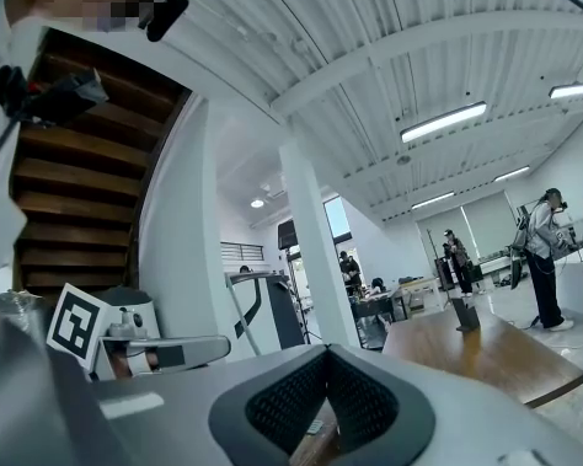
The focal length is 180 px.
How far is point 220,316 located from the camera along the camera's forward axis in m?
0.839

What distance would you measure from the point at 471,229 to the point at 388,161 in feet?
9.717

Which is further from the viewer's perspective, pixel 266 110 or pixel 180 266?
pixel 266 110

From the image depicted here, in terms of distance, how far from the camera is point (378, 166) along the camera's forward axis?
2.807 meters

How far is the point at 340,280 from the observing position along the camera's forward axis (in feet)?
4.756

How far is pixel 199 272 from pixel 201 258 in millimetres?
69

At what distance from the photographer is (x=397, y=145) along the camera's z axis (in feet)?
7.242

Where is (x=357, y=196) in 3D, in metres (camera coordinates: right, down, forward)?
(1.297, -0.766, 3.559)

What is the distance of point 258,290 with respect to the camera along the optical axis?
54.43 inches

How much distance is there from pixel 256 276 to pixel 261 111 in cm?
137.6

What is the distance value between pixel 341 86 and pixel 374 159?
1466 mm

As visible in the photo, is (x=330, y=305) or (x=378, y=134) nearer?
(x=330, y=305)

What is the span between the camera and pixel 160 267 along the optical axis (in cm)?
140.5

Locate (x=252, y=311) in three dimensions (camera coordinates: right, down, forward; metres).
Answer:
(-0.292, 0.557, 1.273)

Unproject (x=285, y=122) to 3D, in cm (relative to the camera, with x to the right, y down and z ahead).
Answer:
(-8.5, -111.1, 177.3)

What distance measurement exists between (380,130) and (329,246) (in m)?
1.854

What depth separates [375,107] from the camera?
1836mm

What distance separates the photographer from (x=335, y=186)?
2907 mm

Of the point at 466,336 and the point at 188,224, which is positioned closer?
the point at 466,336

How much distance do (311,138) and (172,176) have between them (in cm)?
156.9

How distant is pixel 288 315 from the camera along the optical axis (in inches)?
57.02

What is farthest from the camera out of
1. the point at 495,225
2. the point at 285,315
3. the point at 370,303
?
the point at 495,225

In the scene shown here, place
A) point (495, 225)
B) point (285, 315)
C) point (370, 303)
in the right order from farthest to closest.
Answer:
1. point (495, 225)
2. point (370, 303)
3. point (285, 315)
